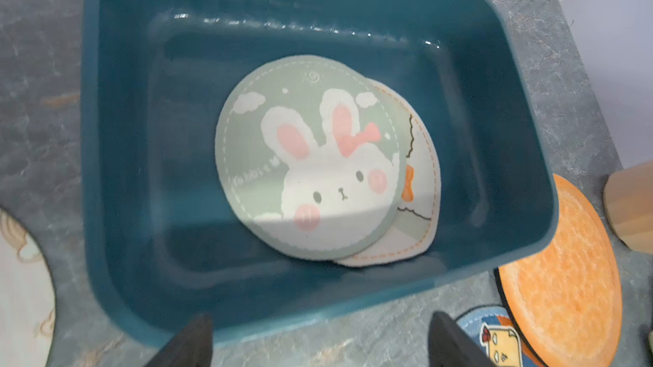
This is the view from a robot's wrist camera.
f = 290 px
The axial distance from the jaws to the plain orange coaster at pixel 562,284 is 6.6 inches.
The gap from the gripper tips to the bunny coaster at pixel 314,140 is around 7.0 inches.
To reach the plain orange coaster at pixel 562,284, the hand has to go right.
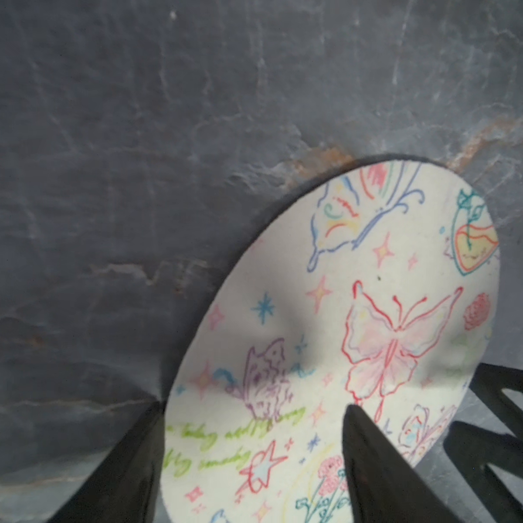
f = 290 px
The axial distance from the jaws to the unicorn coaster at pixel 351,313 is 1.1 inches.
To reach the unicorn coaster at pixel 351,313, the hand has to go right.
